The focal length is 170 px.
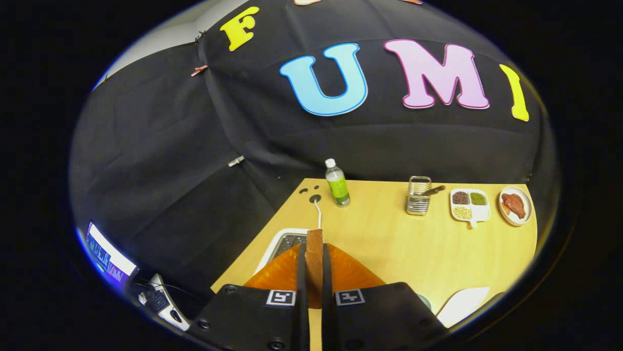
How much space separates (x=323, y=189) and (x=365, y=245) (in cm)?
37.3

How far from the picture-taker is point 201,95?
70.9 cm

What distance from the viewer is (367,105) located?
0.54 m

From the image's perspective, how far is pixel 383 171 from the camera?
2.255 ft

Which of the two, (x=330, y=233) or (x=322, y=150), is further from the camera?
(x=322, y=150)

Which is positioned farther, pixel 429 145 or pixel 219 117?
pixel 219 117

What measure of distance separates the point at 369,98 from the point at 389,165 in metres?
0.33

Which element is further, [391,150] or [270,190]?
[270,190]

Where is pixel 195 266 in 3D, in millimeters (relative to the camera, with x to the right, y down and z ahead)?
(-617, 537, 598)

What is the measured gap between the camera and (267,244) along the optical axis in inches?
22.39

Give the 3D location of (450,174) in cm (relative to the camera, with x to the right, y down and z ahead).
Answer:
(57.6, -1.2, 52.5)

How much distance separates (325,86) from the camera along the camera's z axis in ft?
1.81

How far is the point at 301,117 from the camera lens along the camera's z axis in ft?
2.27

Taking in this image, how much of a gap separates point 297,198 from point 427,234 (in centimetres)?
56.2

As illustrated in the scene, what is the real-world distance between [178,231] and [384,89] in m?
1.11

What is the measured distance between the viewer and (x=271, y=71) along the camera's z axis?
586 millimetres

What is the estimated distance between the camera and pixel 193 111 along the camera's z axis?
68.1cm
